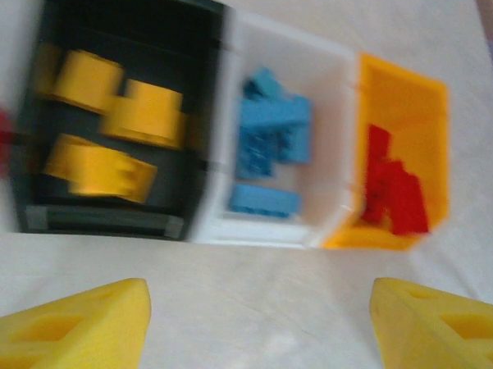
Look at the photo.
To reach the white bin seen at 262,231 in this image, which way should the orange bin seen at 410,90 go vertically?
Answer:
down
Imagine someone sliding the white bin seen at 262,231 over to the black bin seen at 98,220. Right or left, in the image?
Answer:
left
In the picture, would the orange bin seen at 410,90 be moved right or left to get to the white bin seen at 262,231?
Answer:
left
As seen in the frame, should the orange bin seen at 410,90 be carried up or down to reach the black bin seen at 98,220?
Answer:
down
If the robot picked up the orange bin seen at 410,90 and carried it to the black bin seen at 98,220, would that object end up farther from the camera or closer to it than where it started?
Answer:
closer
